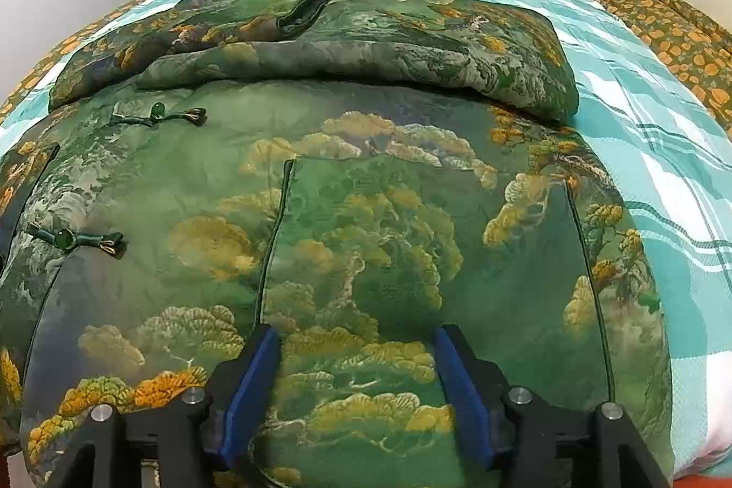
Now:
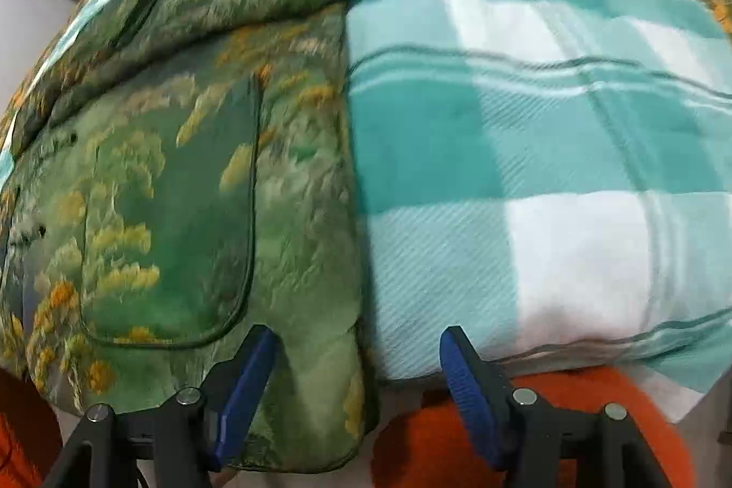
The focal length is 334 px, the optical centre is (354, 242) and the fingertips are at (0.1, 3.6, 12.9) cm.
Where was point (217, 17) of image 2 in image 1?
[480, 76]
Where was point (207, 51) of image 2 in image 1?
[458, 109]
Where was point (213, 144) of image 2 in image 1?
[544, 260]
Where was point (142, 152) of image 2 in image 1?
[420, 227]
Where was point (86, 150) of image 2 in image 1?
[249, 154]
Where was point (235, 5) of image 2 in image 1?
[503, 75]
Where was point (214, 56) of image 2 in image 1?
[481, 124]
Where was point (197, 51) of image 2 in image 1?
[439, 101]
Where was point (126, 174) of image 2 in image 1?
[386, 251]
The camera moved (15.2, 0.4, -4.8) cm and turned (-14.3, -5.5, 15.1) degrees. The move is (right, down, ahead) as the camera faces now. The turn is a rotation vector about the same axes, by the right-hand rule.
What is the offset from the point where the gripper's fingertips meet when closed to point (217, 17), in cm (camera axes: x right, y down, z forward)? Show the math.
In image 1: (480, 76)
Lens distortion: too large to triangulate
Estimated depth ≈ 18.3 cm
Right of the camera ≈ -9.8 cm
Down from the camera ≈ -16.1 cm
From the fingertips = (right, down, depth) - fingertips = (-9.8, -16.1, 18.3) - (0.1, 3.6, 12.9) = (-9.9, -19.7, 5.4) cm
Between the fingers? no
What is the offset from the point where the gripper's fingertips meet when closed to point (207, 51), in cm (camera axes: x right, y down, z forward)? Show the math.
In image 1: (458, 109)
Lens distortion: too large to triangulate
Estimated depth ≈ 18.7 cm
Right of the camera ≈ -10.2 cm
Down from the camera ≈ -13.3 cm
From the fingertips = (right, down, depth) - fingertips = (-10.2, -13.3, 18.7) - (0.1, 3.6, 12.9) = (-10.3, -16.9, 5.8) cm
Between the fingers? no
